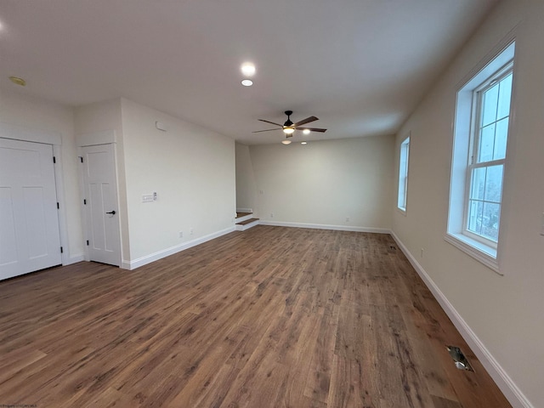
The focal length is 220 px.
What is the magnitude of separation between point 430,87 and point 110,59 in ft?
13.1

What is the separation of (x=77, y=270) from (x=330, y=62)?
15.8ft

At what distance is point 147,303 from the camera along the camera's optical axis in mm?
2607

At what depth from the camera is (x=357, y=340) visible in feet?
6.56

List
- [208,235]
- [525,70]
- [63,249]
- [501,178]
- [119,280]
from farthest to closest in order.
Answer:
[208,235] > [63,249] > [119,280] > [501,178] > [525,70]

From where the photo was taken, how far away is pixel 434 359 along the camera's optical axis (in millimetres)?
1766

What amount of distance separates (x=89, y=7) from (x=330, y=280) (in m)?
3.81

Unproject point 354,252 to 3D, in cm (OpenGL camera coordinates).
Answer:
(174, -102, -465)

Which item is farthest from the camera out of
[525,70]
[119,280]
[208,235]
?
[208,235]

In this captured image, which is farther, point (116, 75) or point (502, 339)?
point (116, 75)

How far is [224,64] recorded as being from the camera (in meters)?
2.44

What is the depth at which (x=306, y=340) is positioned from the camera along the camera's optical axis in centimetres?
200

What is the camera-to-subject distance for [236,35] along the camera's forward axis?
6.52 ft

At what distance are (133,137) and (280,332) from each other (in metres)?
3.62

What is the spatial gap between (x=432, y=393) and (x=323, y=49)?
2.96m

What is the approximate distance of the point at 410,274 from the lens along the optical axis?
11.3 ft

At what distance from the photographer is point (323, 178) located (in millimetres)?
6895

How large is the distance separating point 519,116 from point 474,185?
0.98 metres

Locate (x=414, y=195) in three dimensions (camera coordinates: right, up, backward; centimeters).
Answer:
(248, 14, -383)

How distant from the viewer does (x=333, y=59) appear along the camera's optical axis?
7.77 feet

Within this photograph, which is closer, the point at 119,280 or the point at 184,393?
the point at 184,393

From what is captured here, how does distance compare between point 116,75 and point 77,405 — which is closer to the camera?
point 77,405

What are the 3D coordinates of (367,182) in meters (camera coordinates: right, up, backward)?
(2.80, 0.64, -6.43)
